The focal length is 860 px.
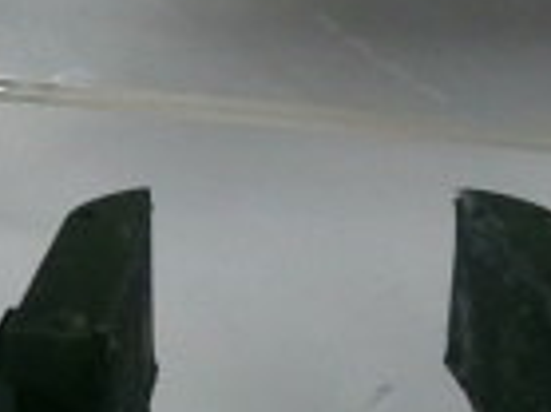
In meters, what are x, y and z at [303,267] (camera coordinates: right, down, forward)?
(0.006, 0.013, 0.185)

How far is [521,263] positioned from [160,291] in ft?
0.377

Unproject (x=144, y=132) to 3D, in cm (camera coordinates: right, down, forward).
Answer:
(-3.4, -1.9, 21.9)

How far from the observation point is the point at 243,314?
0.180 meters

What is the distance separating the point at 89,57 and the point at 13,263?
70 mm

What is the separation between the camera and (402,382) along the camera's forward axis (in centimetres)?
16.4

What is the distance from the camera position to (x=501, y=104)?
0.666 feet

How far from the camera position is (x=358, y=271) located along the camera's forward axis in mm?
182

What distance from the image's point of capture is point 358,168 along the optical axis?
0.200 m

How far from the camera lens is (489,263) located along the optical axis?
9.1 centimetres

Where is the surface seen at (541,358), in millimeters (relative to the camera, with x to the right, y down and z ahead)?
(24, 14, 79)

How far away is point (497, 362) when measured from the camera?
0.297ft

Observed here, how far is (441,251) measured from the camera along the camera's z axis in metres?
0.181

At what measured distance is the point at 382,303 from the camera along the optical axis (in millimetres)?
176
